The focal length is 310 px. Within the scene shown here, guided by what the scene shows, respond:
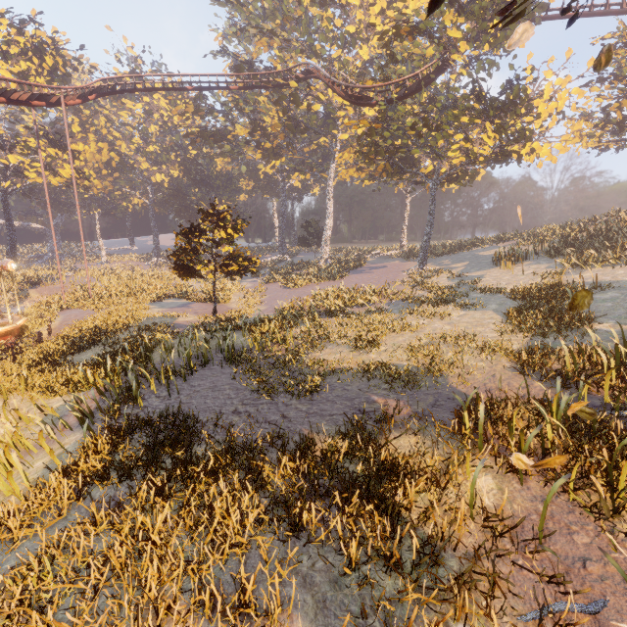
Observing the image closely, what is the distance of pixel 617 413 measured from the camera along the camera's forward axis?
5.96m

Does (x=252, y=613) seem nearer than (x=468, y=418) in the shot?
Yes

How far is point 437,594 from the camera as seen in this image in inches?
147

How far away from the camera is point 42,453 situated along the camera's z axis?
28.6ft

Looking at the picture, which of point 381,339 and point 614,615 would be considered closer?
point 614,615

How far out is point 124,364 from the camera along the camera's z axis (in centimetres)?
1177

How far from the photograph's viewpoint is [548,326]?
1085cm

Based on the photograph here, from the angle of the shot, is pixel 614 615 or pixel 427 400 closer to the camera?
pixel 614 615

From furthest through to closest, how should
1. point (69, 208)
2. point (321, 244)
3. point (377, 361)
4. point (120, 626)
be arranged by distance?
point (69, 208) → point (321, 244) → point (377, 361) → point (120, 626)

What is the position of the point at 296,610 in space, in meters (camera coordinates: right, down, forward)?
(-0.21, 3.59, 3.79)

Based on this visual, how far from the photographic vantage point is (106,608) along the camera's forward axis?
3.94 m

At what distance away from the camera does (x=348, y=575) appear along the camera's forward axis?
4086mm

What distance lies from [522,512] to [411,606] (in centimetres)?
213

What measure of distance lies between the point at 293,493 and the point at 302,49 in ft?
146

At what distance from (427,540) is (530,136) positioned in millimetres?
24778

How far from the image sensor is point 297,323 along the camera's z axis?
1622cm

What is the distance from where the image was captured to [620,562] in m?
3.70

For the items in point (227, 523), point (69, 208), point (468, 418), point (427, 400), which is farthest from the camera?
point (69, 208)

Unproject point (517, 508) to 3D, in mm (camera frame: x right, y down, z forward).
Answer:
(2985, 2857, 4582)

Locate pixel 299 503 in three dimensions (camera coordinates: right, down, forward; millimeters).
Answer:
(-222, 2962, 4898)

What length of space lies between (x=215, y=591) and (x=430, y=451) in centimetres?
417

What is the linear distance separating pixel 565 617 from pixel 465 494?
1716mm

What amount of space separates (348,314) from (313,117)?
28.0m
